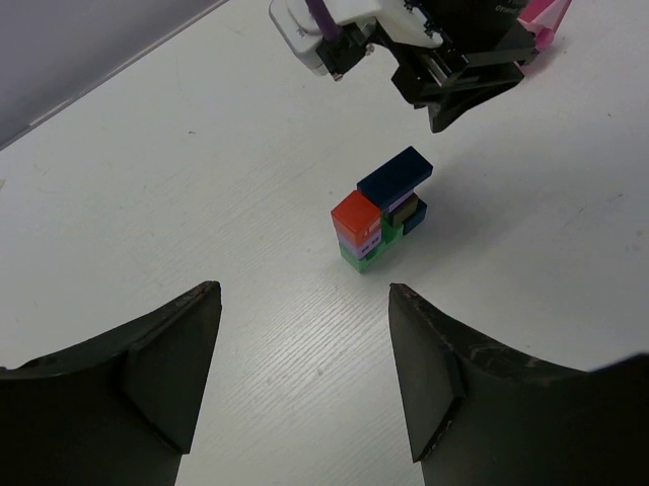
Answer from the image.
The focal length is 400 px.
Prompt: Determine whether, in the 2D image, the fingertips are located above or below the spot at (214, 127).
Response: Below.

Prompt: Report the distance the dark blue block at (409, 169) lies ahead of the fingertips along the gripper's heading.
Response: 18 centimetres.

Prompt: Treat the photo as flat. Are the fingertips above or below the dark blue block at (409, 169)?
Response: Below.

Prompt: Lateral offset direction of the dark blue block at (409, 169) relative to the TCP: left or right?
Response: Right.

